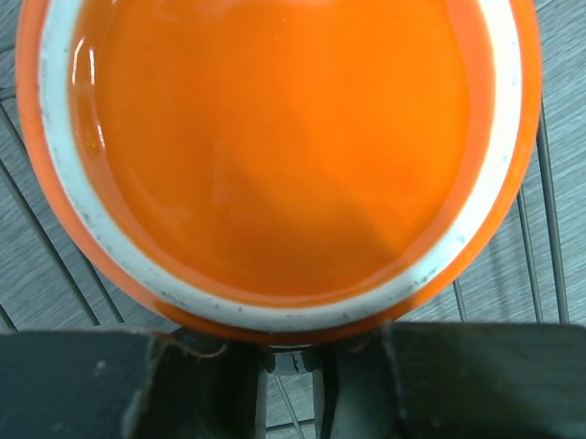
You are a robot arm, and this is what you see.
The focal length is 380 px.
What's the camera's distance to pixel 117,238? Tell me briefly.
The image puts pixel 117,238 at a depth of 6.8 centimetres.

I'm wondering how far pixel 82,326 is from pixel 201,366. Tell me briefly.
The distance from pixel 201,366 to pixel 82,326 is 21.4 centimetres.

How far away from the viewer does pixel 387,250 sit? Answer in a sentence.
From the viewpoint of this photo, pixel 387,250 is 7.8 centimetres away.

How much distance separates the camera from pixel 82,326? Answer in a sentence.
From where the picture was taken, pixel 82,326 is about 21.0 centimetres away.

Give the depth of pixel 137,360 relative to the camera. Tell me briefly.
Pixel 137,360 appears at a camera distance of 3.3 centimetres.

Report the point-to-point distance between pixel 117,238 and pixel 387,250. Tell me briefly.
distance from pixel 117,238 to pixel 387,250 is roughly 5.3 centimetres

